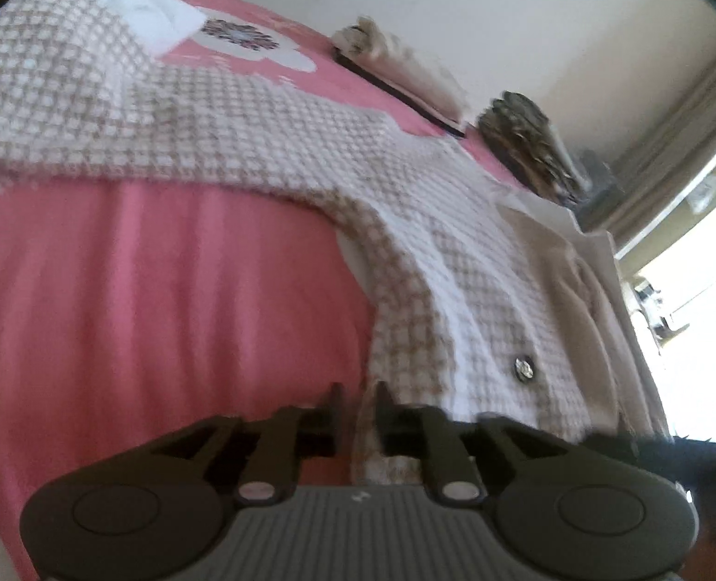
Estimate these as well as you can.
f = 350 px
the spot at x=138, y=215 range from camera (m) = 0.146
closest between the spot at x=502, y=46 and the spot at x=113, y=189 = spot at x=113, y=189
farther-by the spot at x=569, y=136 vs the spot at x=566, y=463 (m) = 1.353
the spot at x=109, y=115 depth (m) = 0.150
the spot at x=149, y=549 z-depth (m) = 0.037
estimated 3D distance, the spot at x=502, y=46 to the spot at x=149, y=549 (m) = 1.707
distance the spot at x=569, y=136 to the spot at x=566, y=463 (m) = 1.911
